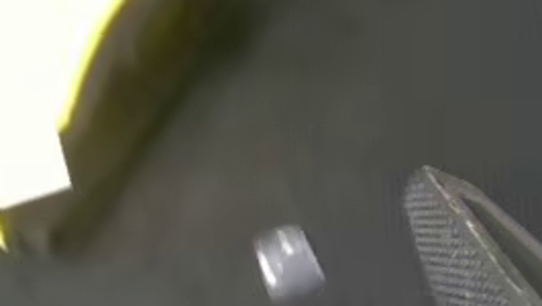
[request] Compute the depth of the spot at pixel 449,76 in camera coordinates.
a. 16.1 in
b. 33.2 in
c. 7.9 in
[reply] c
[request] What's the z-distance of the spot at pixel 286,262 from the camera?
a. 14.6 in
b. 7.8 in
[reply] b
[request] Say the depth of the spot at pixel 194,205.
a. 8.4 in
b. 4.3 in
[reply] a
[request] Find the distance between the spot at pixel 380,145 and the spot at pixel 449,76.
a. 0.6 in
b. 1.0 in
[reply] b
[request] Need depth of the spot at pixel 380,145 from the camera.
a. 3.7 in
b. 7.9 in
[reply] b
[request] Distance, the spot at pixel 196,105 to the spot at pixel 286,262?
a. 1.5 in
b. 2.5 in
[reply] b
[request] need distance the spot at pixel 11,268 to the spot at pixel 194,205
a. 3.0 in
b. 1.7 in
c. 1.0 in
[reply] a
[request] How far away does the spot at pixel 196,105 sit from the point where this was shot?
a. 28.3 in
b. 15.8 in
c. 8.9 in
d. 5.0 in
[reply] c
